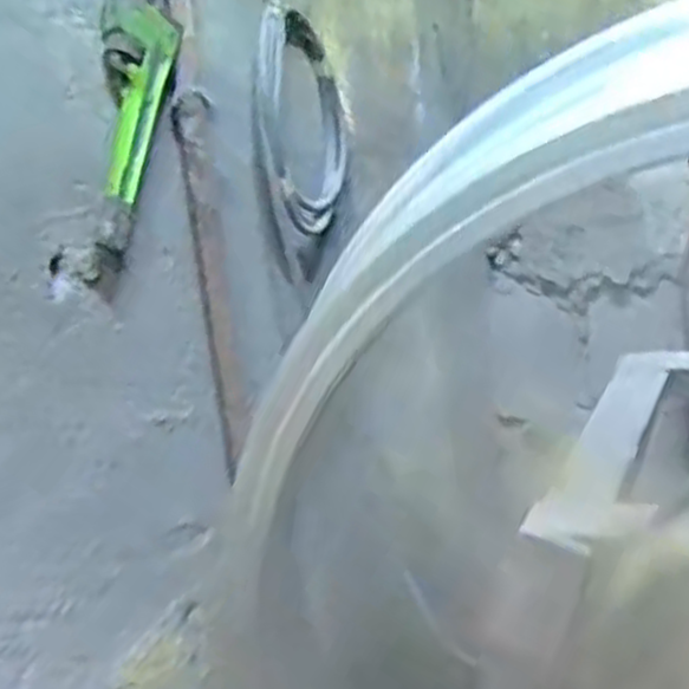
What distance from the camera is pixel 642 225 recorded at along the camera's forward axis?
1.10 metres

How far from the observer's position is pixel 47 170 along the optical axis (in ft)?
2.23

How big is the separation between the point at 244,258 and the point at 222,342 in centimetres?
8.1

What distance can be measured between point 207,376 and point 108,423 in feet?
0.39

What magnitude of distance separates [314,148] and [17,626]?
543mm

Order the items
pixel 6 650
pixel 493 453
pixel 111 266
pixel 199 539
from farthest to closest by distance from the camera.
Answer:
pixel 493 453, pixel 199 539, pixel 111 266, pixel 6 650

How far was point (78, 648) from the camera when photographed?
0.73 meters

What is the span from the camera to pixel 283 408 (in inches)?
37.08

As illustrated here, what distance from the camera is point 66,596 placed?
2.349 ft

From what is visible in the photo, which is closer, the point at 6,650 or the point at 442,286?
the point at 6,650

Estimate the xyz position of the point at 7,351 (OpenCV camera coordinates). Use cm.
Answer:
(-23.6, 0.5, 65.2)

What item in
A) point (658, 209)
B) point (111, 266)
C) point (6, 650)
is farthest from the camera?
point (658, 209)

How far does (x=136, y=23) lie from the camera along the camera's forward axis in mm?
728

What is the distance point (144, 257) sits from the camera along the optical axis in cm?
77.1

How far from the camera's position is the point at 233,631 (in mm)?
920

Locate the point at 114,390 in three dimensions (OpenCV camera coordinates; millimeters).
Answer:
(-186, 37, 750)

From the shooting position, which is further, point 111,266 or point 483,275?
point 483,275

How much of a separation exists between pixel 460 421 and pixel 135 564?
52.4 centimetres

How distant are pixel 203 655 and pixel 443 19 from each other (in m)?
0.72

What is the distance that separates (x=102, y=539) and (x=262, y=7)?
0.52 m

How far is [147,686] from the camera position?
807mm

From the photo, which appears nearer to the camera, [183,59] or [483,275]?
[183,59]

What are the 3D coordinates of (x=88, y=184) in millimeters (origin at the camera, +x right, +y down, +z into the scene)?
(-197, -122, 712)
